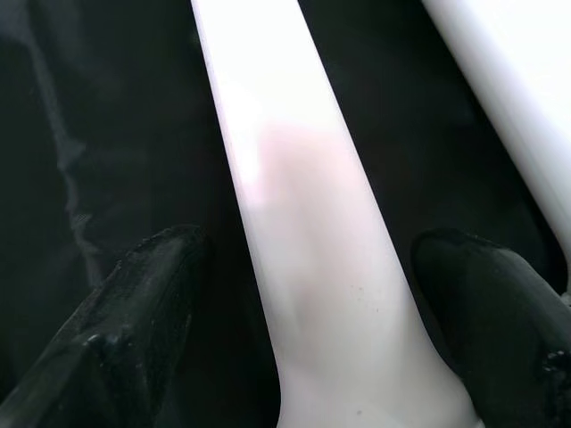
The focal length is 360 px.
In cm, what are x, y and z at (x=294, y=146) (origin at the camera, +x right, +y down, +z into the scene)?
(0.2, -1.7, 9.7)

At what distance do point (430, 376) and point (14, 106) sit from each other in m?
0.141

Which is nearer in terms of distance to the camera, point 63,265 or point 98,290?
point 98,290

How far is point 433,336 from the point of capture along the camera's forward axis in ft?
0.305

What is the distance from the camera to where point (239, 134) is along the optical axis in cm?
9.8

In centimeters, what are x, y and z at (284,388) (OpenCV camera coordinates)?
(0.0, 4.0, 8.0)

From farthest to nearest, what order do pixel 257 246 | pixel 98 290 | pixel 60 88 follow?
pixel 60 88 → pixel 257 246 → pixel 98 290

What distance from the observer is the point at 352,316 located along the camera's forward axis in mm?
80

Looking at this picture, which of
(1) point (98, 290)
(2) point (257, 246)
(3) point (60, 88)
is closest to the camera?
(1) point (98, 290)

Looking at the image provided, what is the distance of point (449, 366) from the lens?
8.4 centimetres

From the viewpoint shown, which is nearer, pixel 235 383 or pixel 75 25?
pixel 235 383

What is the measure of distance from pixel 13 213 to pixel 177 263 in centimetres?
6.3

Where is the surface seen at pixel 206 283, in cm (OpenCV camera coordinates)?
(-2.1, 2.0, 9.6)

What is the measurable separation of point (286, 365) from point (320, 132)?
59 millimetres

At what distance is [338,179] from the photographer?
93 mm

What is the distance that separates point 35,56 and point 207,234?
0.293ft

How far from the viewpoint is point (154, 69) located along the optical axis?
0.122 m

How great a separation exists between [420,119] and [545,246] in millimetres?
52

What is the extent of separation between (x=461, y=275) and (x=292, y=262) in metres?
0.037

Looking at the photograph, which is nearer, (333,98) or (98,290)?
(98,290)

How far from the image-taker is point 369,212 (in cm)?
9.1

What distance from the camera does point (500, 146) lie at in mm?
110

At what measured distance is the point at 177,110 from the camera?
0.117m
